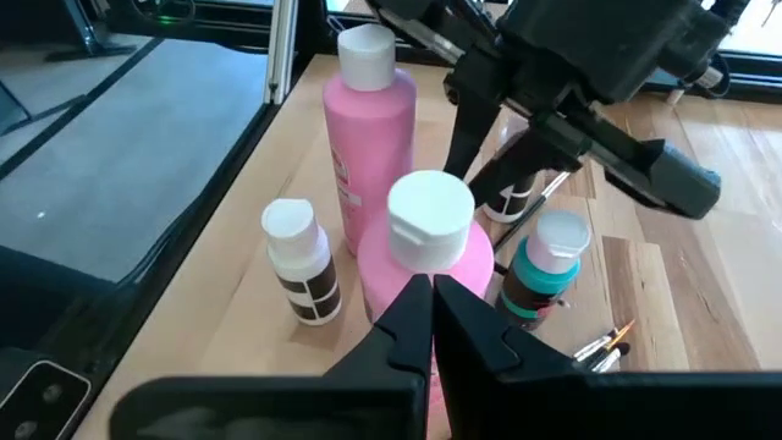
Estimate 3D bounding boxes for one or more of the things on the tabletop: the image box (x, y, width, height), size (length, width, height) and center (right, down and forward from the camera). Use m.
- small white bottle: [261, 199, 80, 126]; [0.030, 0.028, 0.100]; [-0.048, 0.033, 0.238] m

